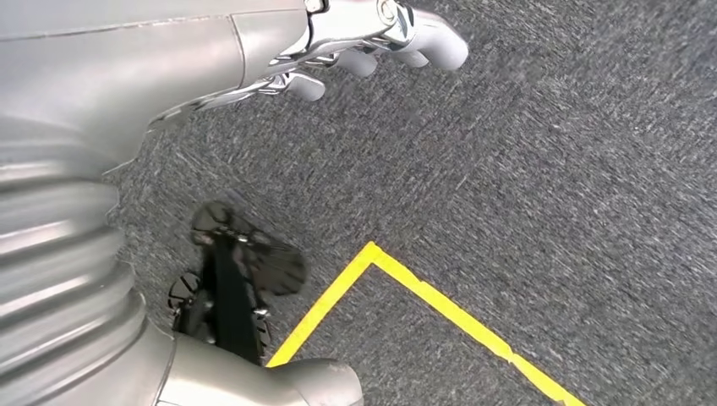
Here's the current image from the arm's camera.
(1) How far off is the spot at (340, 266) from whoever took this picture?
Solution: 561 millimeters.
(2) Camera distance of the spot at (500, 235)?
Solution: 531 millimeters.
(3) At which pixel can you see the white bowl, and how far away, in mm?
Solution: There isn't a white bowl in this view.
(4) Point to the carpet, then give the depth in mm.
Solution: (550, 169), 513 millimeters
